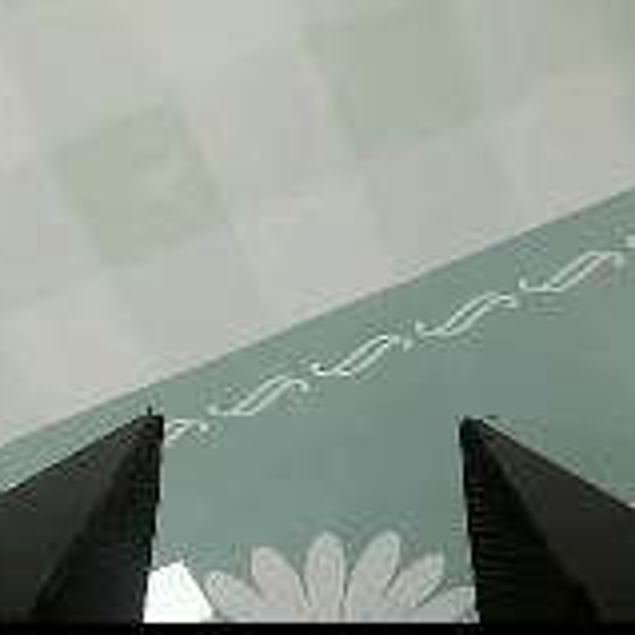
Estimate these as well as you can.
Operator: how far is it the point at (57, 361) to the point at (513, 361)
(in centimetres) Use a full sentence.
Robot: The vector from the point at (57, 361) to the point at (513, 361) has a length of 13.8 centimeters.
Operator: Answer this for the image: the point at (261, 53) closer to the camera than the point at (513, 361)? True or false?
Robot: True
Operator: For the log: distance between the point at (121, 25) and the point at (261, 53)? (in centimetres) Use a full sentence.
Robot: The point at (121, 25) and the point at (261, 53) are 3.7 centimeters apart.
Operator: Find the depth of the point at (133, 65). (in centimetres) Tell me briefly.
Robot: The point at (133, 65) is at a depth of 25.4 centimeters.
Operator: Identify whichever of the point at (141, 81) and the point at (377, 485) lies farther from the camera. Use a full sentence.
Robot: Of the point at (141, 81) and the point at (377, 485), the one sitting further away is the point at (377, 485).
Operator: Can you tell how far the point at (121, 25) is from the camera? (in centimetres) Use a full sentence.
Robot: In this image, the depth of the point at (121, 25) is roughly 24.9 centimeters.
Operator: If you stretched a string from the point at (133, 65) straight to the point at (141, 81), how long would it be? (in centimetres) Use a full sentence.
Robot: The distance of the point at (133, 65) from the point at (141, 81) is about 0.5 centimeters.
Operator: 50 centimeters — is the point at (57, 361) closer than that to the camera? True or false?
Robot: True
